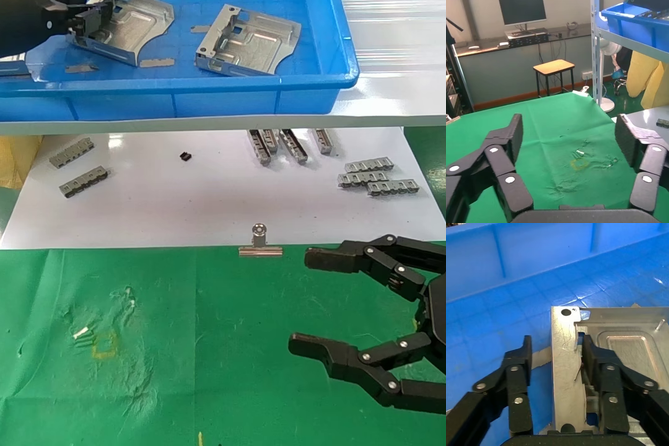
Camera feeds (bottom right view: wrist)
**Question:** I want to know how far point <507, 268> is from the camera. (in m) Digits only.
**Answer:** 0.293

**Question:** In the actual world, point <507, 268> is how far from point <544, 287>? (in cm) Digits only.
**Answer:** 6.2

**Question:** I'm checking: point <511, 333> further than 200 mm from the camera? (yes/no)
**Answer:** yes

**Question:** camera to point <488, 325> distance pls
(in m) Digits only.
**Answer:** 0.256

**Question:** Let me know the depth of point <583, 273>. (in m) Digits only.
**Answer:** 0.329

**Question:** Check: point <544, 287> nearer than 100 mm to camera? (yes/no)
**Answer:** no

